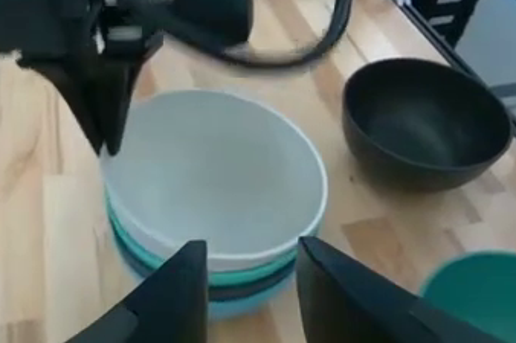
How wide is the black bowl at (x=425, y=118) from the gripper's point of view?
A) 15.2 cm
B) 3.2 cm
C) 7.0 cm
A)
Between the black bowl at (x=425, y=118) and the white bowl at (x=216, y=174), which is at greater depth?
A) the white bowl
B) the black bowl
B)
